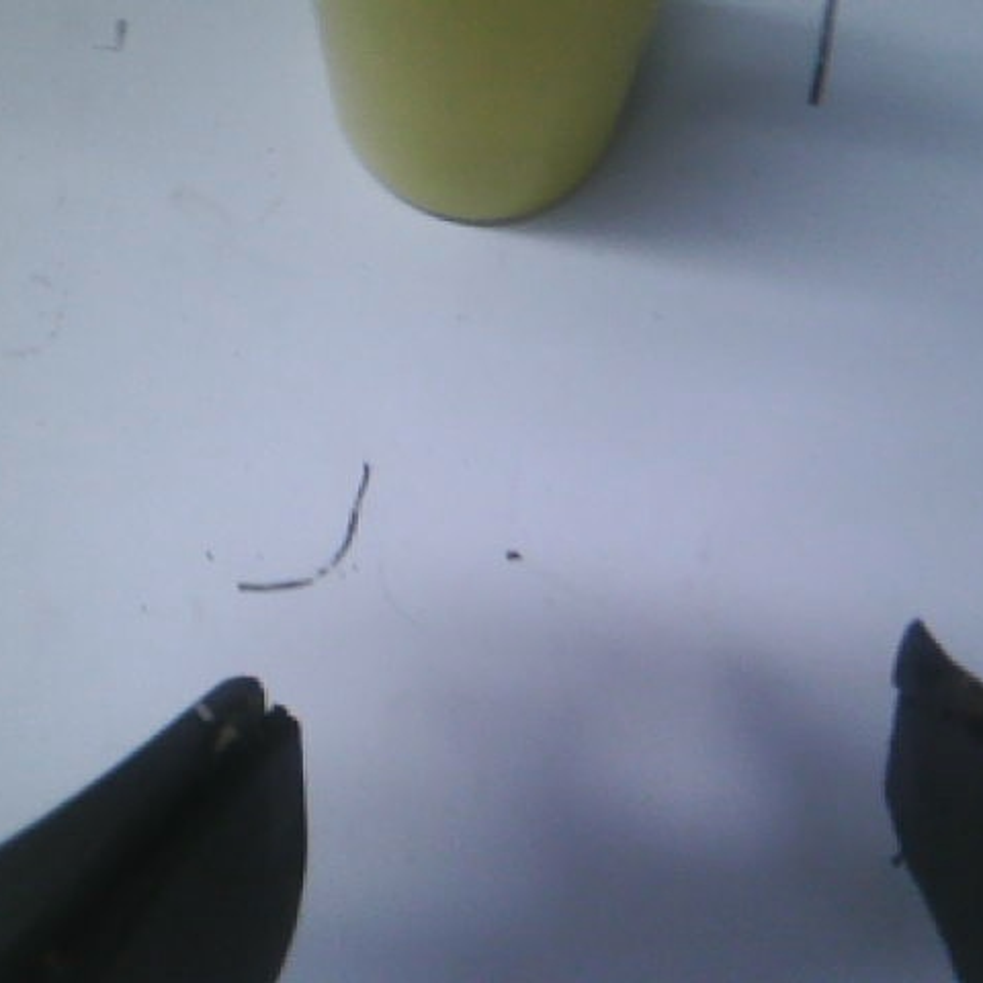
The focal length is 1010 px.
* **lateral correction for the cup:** Left
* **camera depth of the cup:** 17.5 cm
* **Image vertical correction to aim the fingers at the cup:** Up
